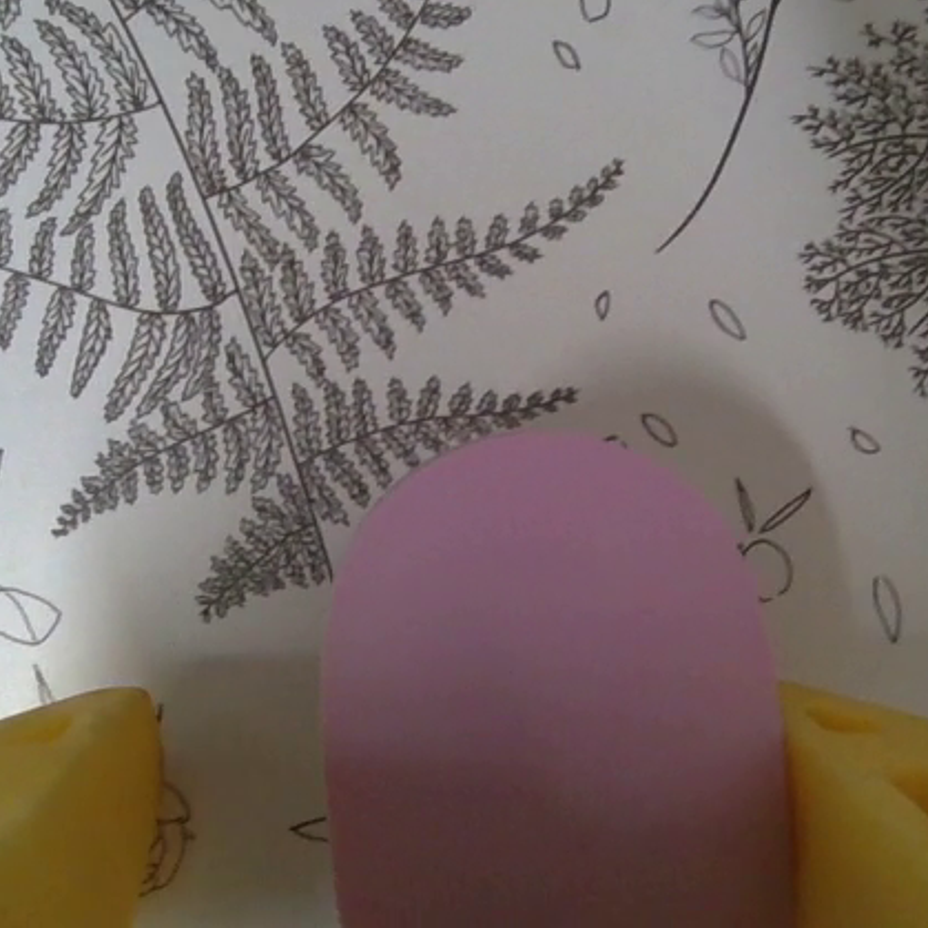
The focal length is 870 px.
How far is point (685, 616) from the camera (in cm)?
7.6
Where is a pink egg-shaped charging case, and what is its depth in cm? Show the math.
Location: (552, 683)
Edges: (322, 681), (776, 681)
Size in pixels = 776 − 322 = 454 px
Actual size ≈ 4.1 cm
Distance from the camera = focal length × actual size / size in pixels = 870 × 4.1 / 454 = 7.9 cm
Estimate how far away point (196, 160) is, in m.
0.104
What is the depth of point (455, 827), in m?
0.074
